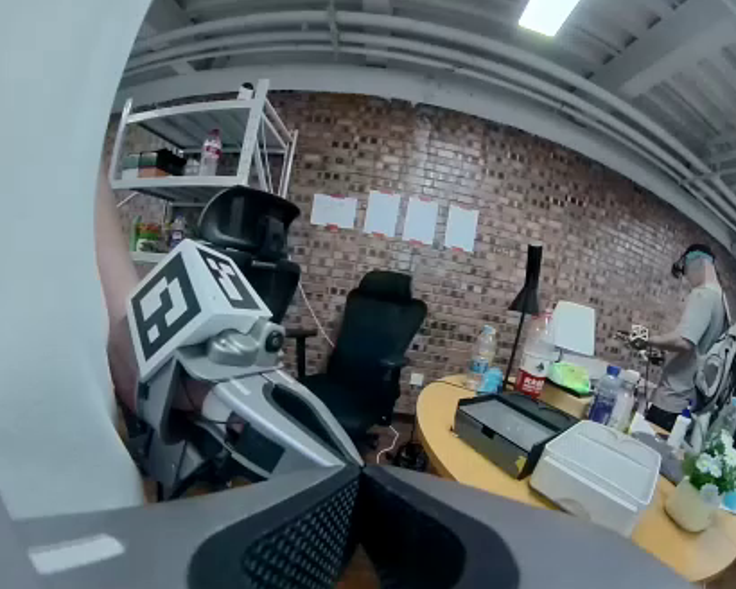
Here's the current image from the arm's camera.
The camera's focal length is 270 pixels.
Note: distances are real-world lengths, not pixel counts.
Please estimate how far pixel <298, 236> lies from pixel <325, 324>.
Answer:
About 0.65 meters, straight-line.
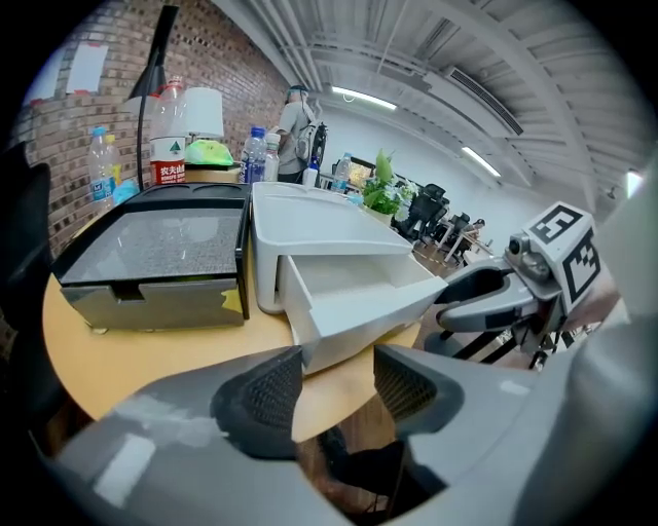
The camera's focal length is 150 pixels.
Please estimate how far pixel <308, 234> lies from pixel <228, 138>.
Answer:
About 2.50 meters, straight-line.
